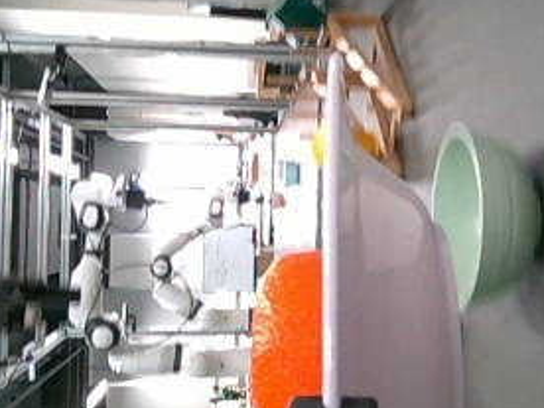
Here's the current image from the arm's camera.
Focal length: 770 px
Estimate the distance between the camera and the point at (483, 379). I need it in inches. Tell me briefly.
Around 25.5 inches.
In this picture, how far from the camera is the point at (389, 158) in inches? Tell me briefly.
Roughly 40.1 inches from the viewpoint.
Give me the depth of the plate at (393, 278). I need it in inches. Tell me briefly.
Roughly 7.4 inches from the viewpoint.
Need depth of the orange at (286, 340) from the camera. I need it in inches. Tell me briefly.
Somewhere near 8.6 inches.
